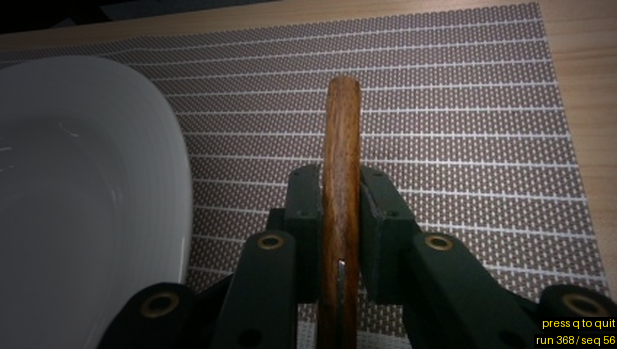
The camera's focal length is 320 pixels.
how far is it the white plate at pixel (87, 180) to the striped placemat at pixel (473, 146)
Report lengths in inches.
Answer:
6.5 inches
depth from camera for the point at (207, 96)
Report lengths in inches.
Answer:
6.5 inches
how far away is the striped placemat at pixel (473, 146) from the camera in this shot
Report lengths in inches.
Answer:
4.6 inches
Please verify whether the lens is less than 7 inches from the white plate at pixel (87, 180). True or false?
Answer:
true
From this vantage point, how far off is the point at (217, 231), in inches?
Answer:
5.0 inches
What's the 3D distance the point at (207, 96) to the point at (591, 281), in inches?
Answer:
6.7 inches
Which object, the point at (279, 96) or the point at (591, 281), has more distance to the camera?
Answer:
the point at (279, 96)
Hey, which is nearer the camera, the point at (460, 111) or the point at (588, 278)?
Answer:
the point at (588, 278)
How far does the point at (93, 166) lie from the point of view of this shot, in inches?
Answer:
5.5 inches
